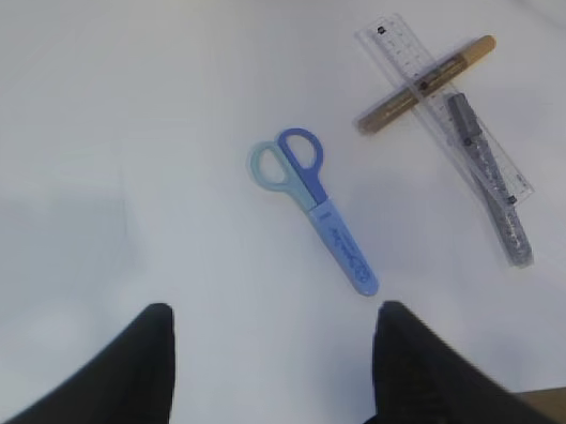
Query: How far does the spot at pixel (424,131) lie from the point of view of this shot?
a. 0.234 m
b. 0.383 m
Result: b
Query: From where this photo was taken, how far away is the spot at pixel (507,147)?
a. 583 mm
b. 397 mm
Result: b
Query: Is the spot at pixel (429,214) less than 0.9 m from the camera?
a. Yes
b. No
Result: a
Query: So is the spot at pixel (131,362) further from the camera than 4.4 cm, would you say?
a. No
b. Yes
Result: b
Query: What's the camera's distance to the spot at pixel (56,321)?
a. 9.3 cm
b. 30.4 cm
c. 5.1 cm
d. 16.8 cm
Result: b
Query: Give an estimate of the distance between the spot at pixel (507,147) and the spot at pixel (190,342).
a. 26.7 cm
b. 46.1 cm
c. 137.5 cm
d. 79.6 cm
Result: a
